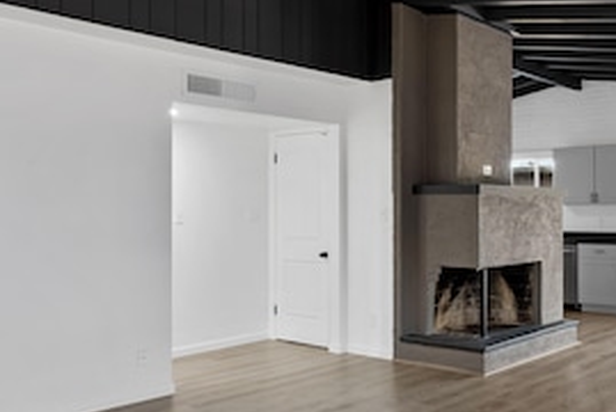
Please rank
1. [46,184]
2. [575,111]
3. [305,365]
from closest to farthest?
[46,184] → [305,365] → [575,111]

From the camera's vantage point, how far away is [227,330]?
751 cm

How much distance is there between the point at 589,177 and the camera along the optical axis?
9395mm

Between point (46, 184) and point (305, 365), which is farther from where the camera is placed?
point (305, 365)

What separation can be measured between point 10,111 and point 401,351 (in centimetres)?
353

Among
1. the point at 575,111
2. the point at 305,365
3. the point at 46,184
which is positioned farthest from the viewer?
the point at 575,111

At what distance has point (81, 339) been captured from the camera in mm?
5191

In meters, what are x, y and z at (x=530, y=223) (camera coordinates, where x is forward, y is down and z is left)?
(6.75, 0.16, -2.02)

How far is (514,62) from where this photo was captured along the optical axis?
827cm

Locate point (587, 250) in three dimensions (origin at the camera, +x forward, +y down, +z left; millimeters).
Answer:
(9158, 559, -3486)

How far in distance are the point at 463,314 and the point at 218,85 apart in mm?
2990

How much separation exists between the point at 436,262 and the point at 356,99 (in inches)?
64.0

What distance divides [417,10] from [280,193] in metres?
2.25

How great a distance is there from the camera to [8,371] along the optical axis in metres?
4.87

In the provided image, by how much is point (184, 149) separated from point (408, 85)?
82.6 inches

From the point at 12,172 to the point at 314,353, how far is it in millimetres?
3176

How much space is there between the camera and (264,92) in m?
6.32

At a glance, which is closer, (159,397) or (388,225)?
(159,397)

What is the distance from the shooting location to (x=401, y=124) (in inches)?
261

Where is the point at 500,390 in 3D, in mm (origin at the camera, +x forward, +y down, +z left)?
(5427, 1342, -1402)

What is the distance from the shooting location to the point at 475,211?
6.19 meters

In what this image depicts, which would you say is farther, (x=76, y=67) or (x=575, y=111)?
(x=575, y=111)

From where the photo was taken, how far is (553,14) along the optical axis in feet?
20.1
